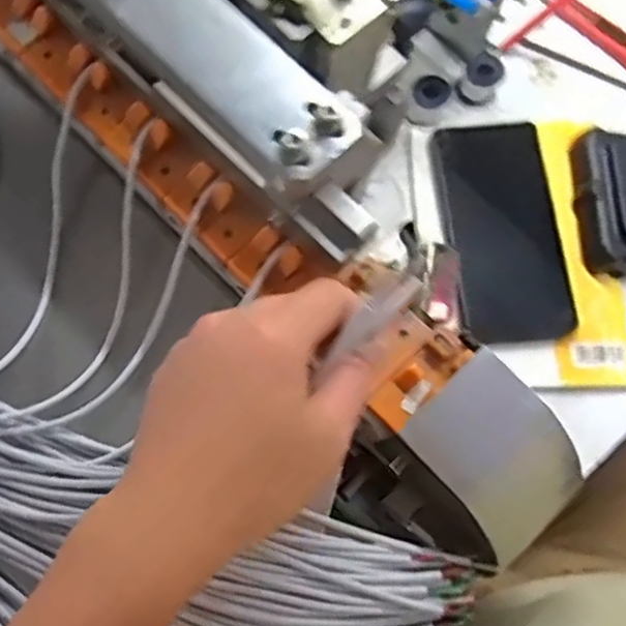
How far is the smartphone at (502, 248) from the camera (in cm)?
49.9
